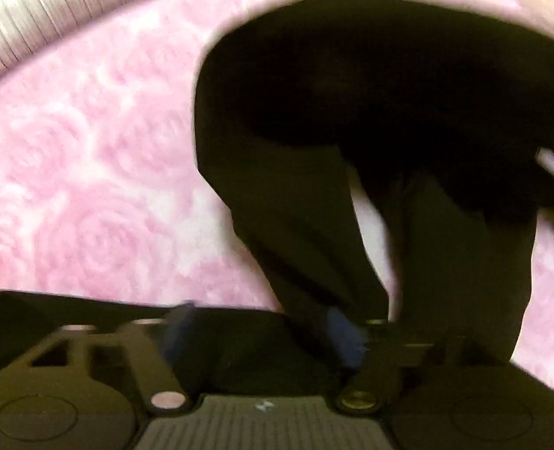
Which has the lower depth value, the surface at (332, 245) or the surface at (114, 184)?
surface at (332, 245)
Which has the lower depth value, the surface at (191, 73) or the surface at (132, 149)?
surface at (132, 149)
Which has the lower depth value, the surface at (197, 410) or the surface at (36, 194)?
surface at (197, 410)
